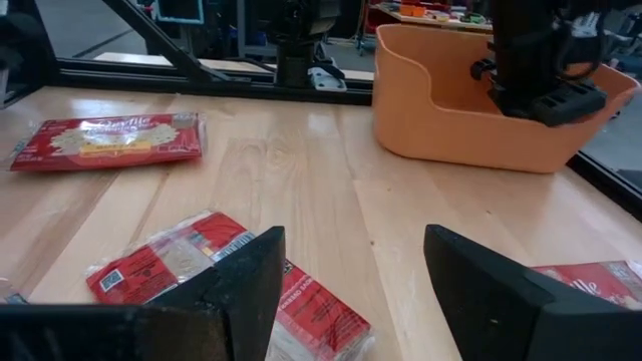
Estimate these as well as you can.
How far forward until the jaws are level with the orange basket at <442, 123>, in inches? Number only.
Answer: 10.5
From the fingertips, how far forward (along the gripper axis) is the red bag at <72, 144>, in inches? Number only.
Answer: 8.1
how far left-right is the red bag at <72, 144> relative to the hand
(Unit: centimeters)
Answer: left: 25.2
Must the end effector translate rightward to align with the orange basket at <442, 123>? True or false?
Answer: true
